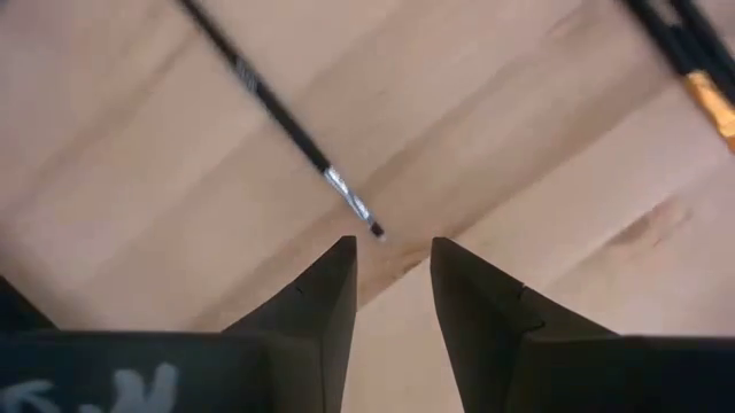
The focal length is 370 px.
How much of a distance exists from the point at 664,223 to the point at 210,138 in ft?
0.680

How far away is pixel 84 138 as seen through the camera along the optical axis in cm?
16.3

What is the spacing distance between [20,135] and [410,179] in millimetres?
173

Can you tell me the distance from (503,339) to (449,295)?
0.084 feet

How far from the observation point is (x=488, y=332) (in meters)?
0.069

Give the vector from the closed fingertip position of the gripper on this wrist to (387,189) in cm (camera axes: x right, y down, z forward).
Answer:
(0.0, -2.7, 5.7)

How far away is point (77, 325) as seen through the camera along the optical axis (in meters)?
0.179

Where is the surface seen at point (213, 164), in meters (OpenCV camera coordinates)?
(-0.067, -0.019, 0.164)

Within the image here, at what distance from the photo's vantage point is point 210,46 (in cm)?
15.5

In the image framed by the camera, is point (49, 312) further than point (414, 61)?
Yes

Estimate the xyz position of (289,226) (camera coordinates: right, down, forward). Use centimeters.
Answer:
(-3.4, 0.8, 16.9)

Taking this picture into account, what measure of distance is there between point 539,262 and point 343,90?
0.118 metres

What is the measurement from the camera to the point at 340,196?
16.7 cm

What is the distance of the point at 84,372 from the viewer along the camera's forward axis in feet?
0.116

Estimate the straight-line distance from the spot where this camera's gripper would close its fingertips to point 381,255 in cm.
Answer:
6.2

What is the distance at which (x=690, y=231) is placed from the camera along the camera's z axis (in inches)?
6.63

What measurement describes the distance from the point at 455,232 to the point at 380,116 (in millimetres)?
62

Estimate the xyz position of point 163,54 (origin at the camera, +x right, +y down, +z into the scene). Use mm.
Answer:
(-85, -65, 156)

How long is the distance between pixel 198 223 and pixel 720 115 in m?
0.231

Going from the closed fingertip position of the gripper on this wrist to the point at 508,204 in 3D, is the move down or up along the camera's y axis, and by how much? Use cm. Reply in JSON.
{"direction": "up", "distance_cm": 2.0}

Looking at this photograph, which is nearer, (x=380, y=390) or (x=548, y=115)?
(x=548, y=115)

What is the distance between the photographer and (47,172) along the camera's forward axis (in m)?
0.166

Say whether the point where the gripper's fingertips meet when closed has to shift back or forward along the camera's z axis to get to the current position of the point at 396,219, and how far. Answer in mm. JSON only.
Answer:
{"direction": "forward", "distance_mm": 59}

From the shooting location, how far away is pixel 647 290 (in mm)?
174
